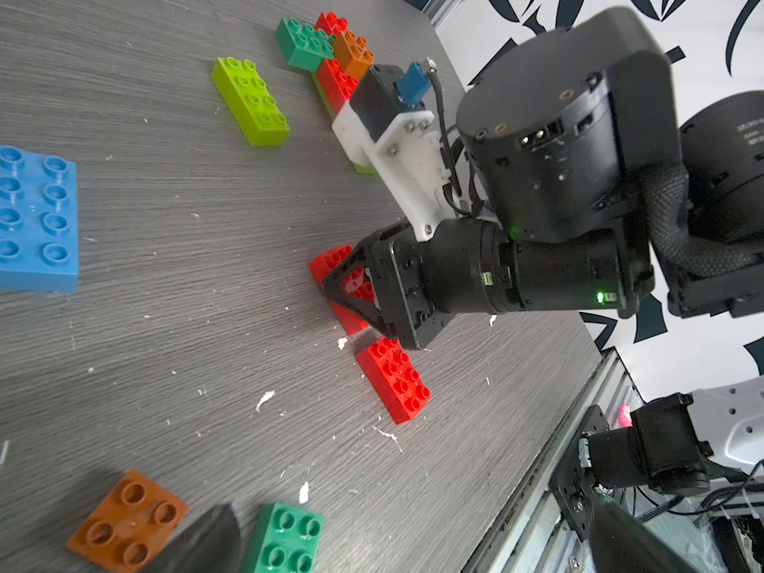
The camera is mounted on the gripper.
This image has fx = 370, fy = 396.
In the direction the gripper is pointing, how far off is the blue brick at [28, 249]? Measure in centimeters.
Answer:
10.4 cm
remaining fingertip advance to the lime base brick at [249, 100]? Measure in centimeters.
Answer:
27.8 cm
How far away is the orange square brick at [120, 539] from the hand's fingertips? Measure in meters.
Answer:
0.139 m
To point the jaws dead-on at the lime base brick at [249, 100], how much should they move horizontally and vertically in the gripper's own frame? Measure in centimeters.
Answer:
left: 12.7 cm, then up: 10.1 cm
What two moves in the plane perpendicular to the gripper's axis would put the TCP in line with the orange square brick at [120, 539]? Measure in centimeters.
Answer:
left: 12.0 cm, then down: 5.9 cm
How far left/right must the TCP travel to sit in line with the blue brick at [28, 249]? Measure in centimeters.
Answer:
left: 17.6 cm
